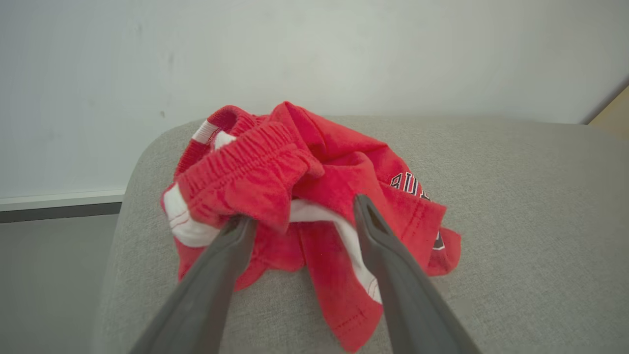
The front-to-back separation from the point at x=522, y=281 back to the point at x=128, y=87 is one hundred eighty-seven millimetres.
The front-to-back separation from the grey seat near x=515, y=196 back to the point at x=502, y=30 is one hundred seventy-two millimetres.
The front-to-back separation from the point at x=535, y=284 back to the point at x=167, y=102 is two hundred sixteen millimetres.
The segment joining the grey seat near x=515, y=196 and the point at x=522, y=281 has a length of ninety-seven millimetres.
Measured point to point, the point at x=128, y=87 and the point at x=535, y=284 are five hundred eighteen millimetres apart.
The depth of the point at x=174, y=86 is three hundred fifty-seven millimetres.
